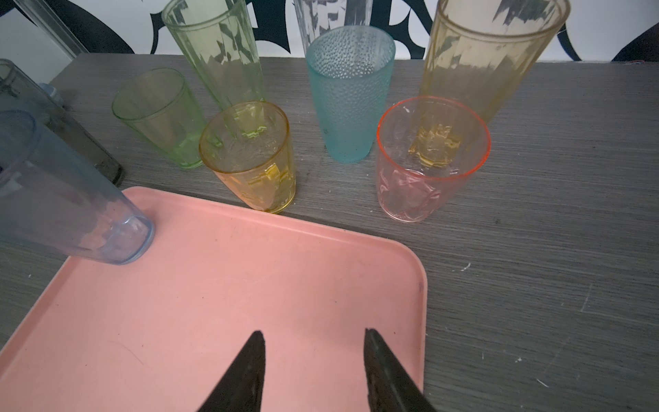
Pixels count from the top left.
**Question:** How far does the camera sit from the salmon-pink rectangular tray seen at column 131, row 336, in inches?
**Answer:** 8.8

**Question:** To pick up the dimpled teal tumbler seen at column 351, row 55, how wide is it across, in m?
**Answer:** 0.071

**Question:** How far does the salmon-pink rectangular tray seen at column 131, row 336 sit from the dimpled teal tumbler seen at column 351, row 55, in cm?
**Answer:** 34.1

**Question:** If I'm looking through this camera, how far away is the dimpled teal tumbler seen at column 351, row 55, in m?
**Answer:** 0.234

